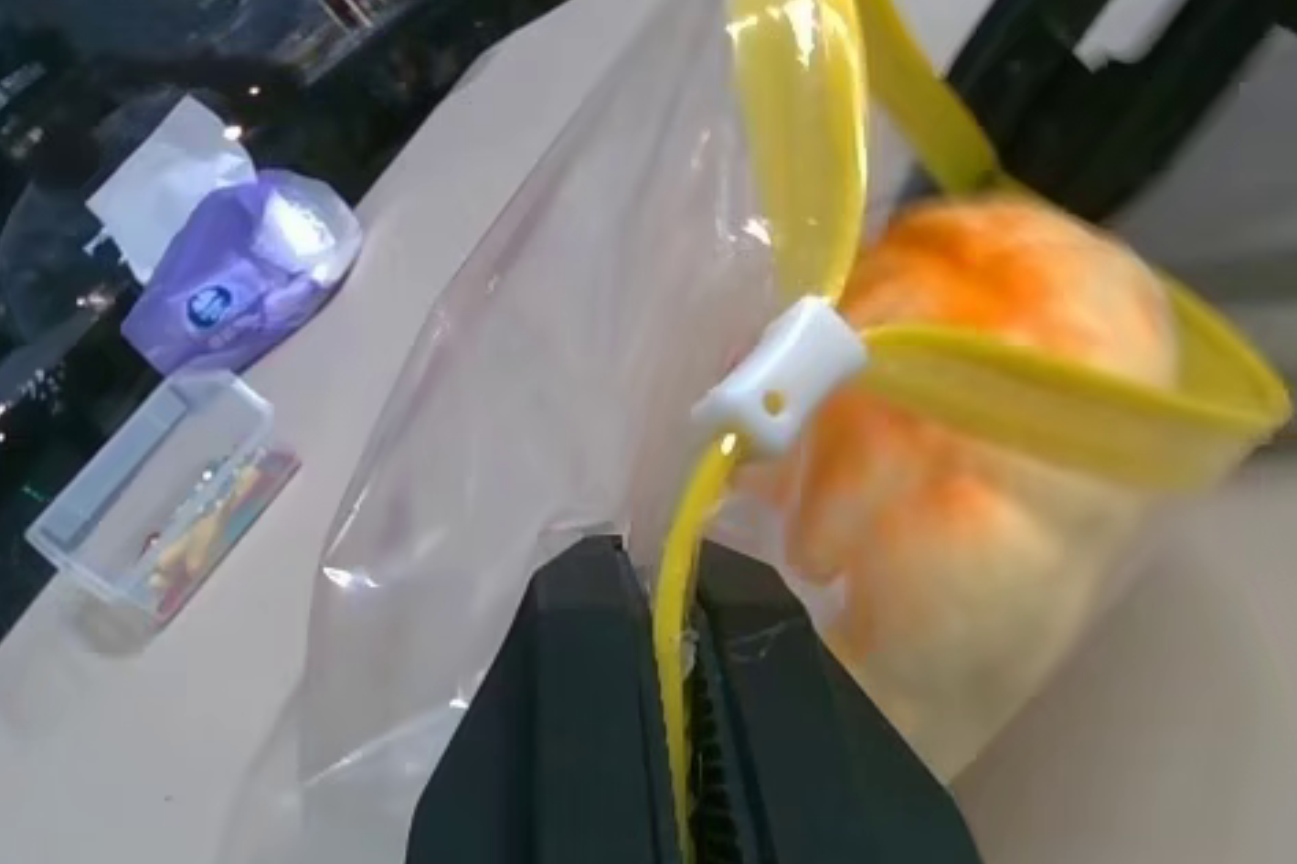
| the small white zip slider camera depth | 8.4cm |
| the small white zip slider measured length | 1.2cm |
